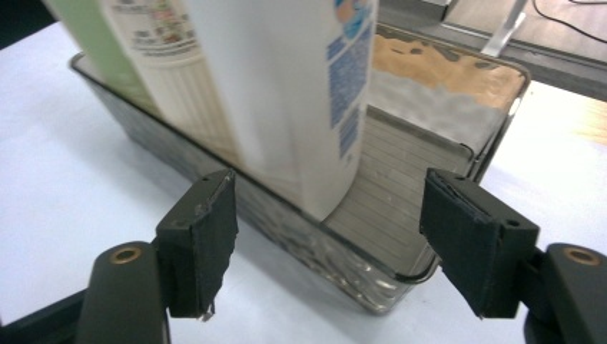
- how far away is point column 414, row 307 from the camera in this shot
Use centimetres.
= 18.1
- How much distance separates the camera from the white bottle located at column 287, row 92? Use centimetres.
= 11.4
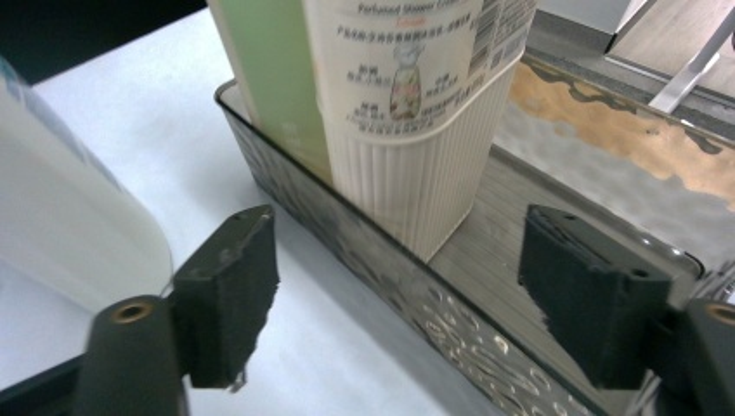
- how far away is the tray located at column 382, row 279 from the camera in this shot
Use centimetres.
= 19.2
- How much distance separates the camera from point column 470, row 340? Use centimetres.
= 15.6
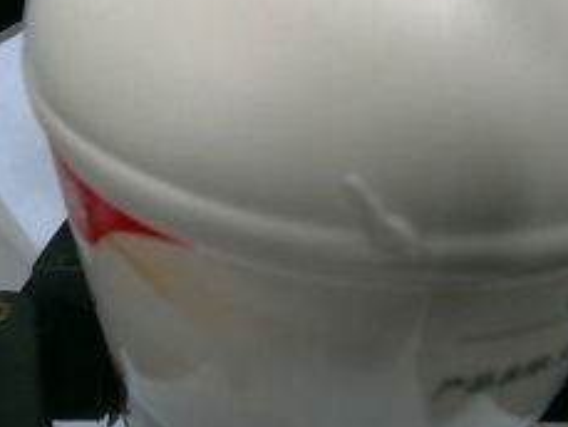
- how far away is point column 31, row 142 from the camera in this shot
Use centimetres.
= 38.0
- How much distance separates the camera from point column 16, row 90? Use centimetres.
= 41.2
